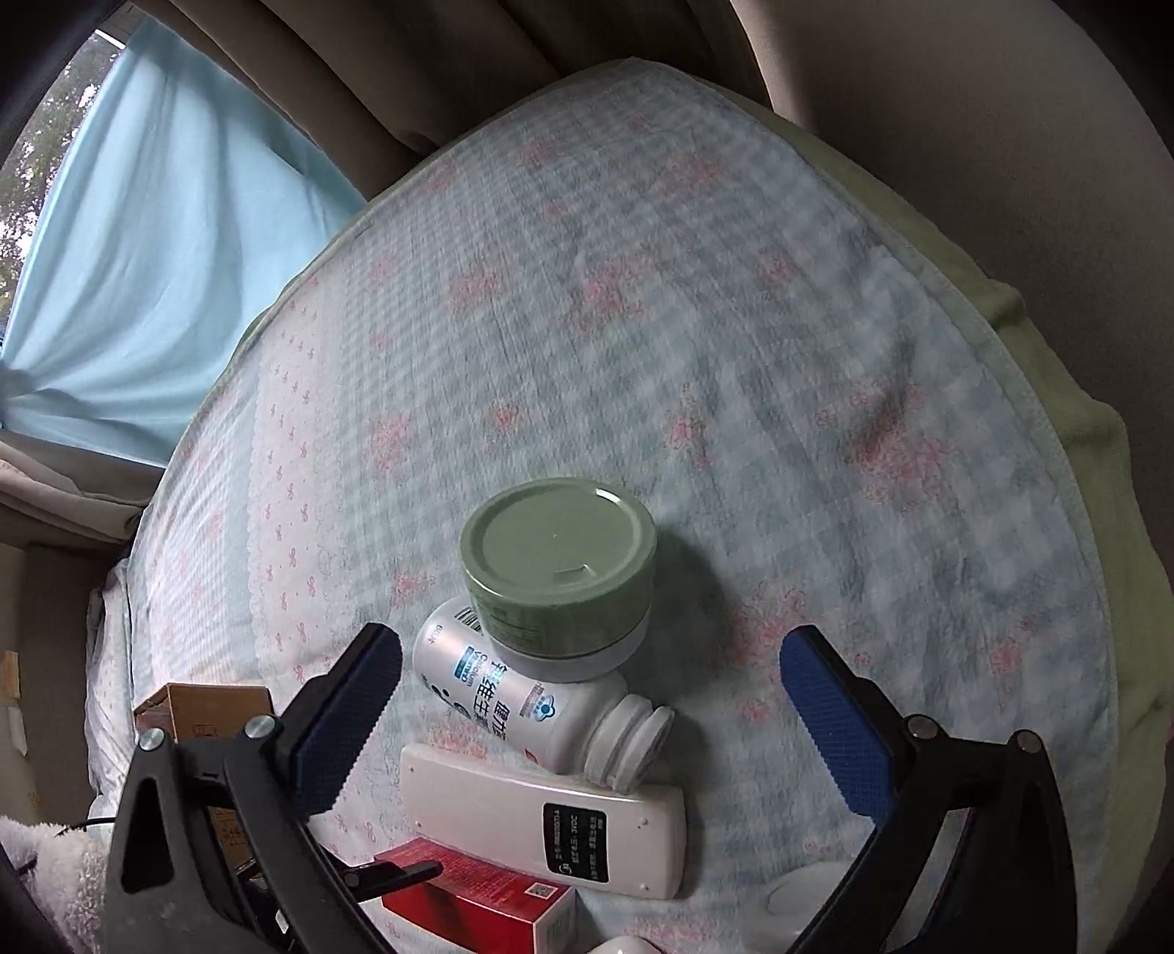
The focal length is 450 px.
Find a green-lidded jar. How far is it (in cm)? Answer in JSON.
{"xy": [556, 558], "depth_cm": 14.0}
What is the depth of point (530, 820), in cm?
16.3
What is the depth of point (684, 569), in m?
0.177
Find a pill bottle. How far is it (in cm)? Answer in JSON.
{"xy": [596, 730], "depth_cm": 14.4}
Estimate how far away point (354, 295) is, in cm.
36.5
